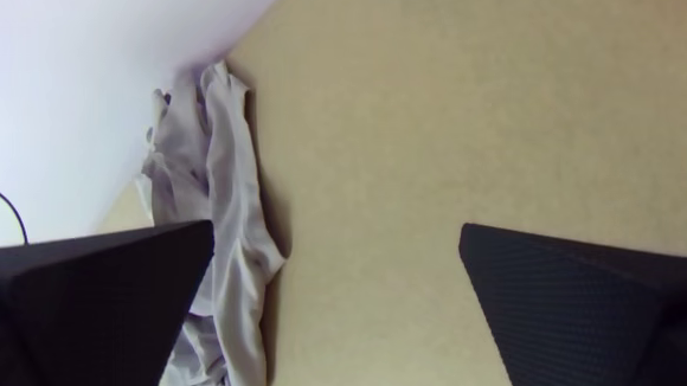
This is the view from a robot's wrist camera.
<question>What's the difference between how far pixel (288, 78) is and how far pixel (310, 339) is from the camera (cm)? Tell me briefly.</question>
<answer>Close to 6.1 cm.</answer>
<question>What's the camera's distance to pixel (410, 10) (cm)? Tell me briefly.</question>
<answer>Around 31.3 cm.</answer>
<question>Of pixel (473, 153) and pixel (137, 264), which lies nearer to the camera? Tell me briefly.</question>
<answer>Pixel (137, 264) is in front.</answer>
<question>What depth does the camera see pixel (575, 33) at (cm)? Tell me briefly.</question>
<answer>It's 22.5 cm away.</answer>
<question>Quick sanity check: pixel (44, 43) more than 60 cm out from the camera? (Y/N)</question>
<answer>N</answer>
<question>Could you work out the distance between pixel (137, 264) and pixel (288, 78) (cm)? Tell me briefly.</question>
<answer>It's about 35.1 cm.</answer>
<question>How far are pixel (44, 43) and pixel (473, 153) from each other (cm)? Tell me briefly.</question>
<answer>About 49.4 cm, straight-line.</answer>
